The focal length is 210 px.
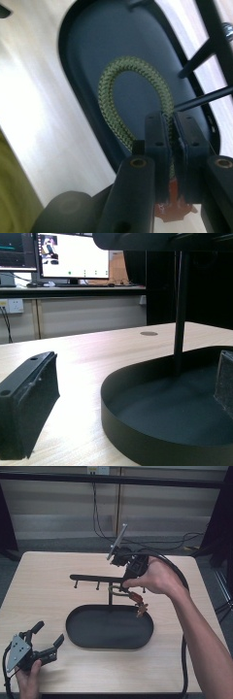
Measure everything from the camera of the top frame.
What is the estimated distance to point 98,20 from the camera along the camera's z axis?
30.5 centimetres

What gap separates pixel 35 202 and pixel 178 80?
31.8 centimetres

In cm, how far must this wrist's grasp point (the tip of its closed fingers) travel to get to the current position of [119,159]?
21.3

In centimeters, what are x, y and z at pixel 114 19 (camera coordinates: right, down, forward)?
(-0.2, -13.8, 30.1)

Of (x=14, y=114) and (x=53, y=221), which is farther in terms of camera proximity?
(x=14, y=114)

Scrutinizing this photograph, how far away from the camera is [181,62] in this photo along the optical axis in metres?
0.289

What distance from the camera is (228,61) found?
0.111 metres

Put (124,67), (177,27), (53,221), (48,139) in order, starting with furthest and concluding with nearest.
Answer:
(48,139)
(177,27)
(124,67)
(53,221)

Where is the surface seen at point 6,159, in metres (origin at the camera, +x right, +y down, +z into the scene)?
(-0.183, 0.073, 0.387)

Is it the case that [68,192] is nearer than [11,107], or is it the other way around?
[68,192]

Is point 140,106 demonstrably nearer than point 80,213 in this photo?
No

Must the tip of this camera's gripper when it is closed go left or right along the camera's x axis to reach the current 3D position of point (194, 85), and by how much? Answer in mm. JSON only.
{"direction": "right", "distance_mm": 84}

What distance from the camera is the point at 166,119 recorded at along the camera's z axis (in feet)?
0.357

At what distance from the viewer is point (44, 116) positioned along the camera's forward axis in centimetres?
33.0

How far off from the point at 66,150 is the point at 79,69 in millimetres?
120

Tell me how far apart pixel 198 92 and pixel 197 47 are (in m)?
0.067

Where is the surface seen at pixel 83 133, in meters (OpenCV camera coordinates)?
(-0.046, 0.025, 0.322)

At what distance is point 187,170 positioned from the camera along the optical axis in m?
0.076

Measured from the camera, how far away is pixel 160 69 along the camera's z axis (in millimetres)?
294

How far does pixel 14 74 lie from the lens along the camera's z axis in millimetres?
332

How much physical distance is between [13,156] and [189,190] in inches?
14.77

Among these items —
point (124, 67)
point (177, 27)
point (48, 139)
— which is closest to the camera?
point (124, 67)

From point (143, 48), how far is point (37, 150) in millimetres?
217

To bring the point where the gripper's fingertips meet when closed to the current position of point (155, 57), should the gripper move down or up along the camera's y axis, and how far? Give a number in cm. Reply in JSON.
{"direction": "up", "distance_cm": 9.0}

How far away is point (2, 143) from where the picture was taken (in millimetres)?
398

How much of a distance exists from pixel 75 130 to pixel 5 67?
136 millimetres

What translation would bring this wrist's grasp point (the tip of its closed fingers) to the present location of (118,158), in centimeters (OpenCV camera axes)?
(-2.1, 5.6, 20.4)
